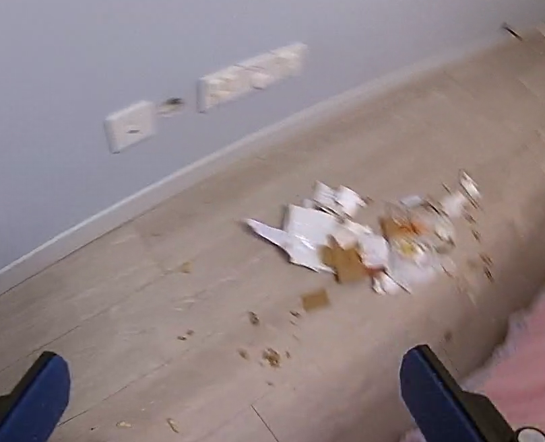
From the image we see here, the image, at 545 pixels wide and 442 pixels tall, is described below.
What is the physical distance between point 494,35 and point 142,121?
1.53 m

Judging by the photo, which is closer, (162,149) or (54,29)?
(54,29)

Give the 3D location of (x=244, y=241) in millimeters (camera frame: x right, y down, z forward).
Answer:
(-64, 47, 927)

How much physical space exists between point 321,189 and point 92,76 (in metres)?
0.63

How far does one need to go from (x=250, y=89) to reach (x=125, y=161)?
0.974 ft

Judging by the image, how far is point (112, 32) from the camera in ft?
1.70

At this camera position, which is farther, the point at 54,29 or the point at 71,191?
the point at 71,191

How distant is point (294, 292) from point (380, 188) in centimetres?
38.0

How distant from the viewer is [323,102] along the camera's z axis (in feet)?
3.49

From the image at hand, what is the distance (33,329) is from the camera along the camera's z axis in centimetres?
75.0

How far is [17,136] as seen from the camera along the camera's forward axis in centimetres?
53.1

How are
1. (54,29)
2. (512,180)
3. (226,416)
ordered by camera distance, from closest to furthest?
(54,29)
(226,416)
(512,180)

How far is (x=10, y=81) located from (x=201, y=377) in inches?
24.79

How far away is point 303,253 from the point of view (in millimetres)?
905

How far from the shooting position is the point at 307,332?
2.753 ft

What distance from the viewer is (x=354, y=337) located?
0.84 meters

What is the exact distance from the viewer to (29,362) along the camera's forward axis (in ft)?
2.35

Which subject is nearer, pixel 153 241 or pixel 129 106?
pixel 129 106

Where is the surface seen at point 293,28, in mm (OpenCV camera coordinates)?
(48, -385, 759)

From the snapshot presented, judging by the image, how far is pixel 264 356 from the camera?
80.0 centimetres

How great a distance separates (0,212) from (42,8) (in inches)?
15.23

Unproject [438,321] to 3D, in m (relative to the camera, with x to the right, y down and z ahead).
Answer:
(0.393, 0.230, 0.887)

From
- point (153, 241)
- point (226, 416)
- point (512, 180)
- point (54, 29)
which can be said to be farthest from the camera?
point (512, 180)
